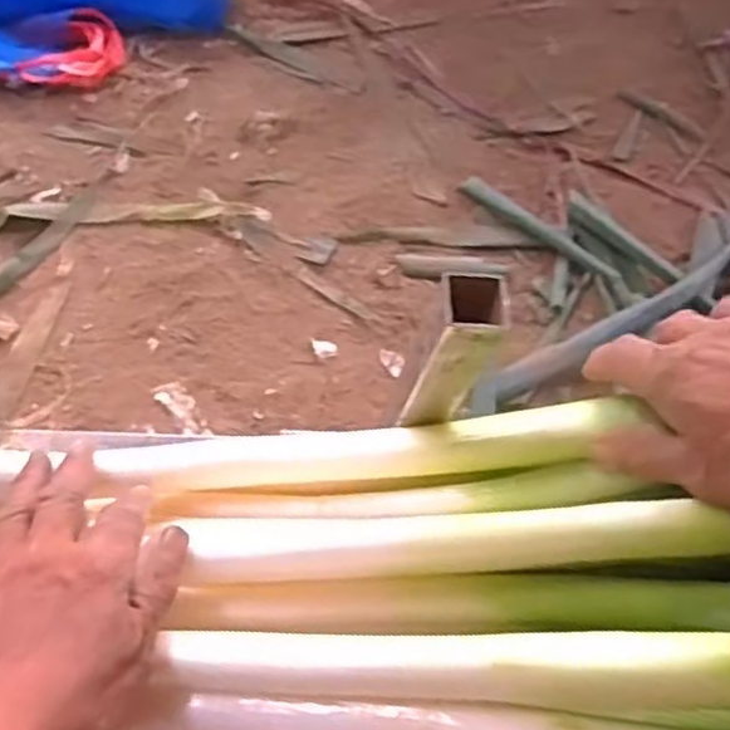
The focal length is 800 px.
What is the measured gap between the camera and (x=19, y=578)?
290mm

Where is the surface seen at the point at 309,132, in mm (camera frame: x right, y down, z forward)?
(-63, -251, 864)

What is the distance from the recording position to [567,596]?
357 millimetres

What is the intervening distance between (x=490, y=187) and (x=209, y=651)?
0.654 meters

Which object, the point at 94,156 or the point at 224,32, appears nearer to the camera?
the point at 94,156

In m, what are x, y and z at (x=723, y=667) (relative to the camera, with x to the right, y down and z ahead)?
(0.117, 0.102, 0.291)

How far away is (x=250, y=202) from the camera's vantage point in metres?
0.816

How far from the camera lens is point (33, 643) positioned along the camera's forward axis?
0.266m

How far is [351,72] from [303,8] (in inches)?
4.34

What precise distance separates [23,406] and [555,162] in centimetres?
60.4

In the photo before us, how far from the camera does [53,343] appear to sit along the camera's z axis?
2.336 feet

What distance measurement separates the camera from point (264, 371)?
74.2cm

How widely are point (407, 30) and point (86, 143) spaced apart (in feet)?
1.301

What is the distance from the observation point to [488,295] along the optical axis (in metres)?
0.330

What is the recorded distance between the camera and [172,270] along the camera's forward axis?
0.769 meters

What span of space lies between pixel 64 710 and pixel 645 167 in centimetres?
83.4

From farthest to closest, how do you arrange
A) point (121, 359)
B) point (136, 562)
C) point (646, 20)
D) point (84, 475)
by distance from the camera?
1. point (646, 20)
2. point (121, 359)
3. point (84, 475)
4. point (136, 562)

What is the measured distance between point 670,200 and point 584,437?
0.602m

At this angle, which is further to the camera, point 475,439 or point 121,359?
point 121,359

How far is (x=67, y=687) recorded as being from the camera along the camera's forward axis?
264 mm

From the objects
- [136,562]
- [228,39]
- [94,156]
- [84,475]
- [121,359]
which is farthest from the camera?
[228,39]

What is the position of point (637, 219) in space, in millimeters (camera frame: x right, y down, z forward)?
(274, -150, 880)

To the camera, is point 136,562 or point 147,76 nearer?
point 136,562
